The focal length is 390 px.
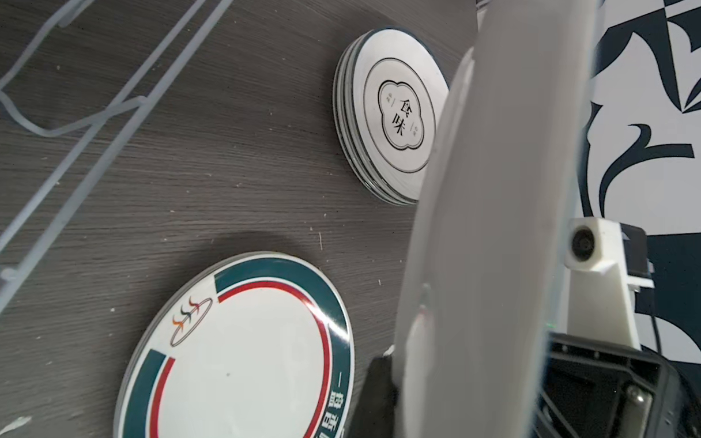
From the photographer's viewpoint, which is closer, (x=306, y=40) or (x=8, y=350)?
(x=8, y=350)

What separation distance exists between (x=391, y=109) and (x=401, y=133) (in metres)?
0.031

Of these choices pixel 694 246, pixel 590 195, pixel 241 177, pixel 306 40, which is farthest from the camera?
pixel 590 195

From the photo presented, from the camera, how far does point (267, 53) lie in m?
0.374

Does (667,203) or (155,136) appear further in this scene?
(667,203)

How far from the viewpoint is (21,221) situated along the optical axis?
256 mm

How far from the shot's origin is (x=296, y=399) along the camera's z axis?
1.130ft

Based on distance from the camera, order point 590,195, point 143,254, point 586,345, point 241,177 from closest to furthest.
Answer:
1. point 586,345
2. point 143,254
3. point 241,177
4. point 590,195

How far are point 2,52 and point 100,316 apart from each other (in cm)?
16.2

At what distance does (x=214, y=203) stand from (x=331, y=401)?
18.9 cm

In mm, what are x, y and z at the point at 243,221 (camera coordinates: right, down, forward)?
(-89, -1, 350)

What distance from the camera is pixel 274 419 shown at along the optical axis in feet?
1.086

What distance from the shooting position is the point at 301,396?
347 millimetres

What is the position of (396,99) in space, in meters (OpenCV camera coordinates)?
(0.058, -0.139, 0.461)

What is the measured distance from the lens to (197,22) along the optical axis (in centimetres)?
32.9

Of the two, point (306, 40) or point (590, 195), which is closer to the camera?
point (306, 40)

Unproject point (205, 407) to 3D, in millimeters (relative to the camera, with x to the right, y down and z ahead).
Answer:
(-95, 116, 296)

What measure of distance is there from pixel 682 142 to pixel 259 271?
0.608m

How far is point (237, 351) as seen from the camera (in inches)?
12.29

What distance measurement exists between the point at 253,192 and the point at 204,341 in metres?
0.119

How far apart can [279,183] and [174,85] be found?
0.380ft

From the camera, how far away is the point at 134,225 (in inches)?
11.61

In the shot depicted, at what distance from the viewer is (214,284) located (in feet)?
0.982
